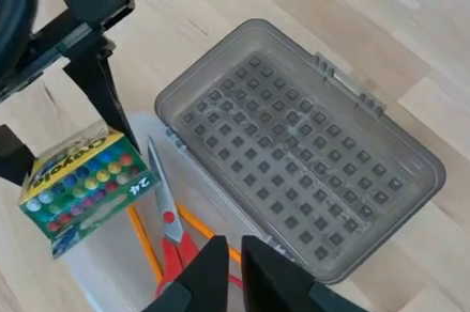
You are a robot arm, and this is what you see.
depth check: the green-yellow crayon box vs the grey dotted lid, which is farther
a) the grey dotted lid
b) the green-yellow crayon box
a
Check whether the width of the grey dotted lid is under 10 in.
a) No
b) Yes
b
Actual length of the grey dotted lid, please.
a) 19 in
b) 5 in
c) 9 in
c
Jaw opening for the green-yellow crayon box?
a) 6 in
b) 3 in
b
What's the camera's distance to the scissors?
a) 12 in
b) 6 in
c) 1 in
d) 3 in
a
